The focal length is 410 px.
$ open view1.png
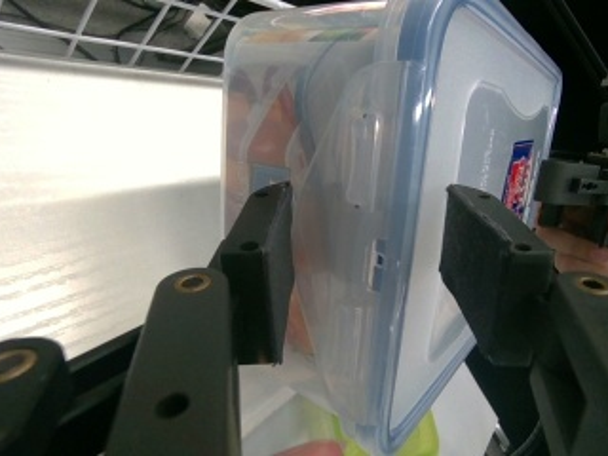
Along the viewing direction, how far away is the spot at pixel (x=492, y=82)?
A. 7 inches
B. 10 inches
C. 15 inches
A. 7 inches
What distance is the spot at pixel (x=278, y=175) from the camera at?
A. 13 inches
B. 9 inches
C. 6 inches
C. 6 inches
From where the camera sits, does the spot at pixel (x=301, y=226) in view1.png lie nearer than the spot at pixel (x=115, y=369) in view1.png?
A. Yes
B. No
B. No
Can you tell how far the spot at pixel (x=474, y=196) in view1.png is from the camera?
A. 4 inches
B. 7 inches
A. 4 inches
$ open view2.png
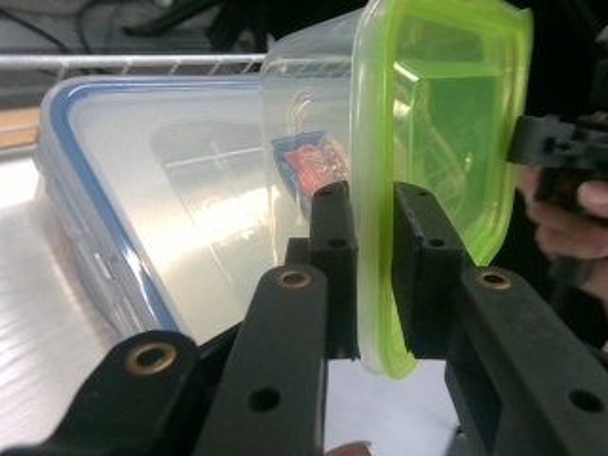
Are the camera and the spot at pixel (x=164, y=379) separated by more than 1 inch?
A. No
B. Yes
B. Yes
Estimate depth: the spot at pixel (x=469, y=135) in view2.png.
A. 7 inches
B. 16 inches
A. 7 inches
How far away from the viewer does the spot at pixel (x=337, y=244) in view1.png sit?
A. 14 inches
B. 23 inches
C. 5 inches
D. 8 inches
C. 5 inches
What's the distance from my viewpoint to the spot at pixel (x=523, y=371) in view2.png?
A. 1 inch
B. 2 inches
B. 2 inches
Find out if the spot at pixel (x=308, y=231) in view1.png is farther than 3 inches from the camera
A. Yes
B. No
A. Yes
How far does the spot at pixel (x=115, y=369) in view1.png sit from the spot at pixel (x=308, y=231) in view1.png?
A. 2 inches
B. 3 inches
B. 3 inches
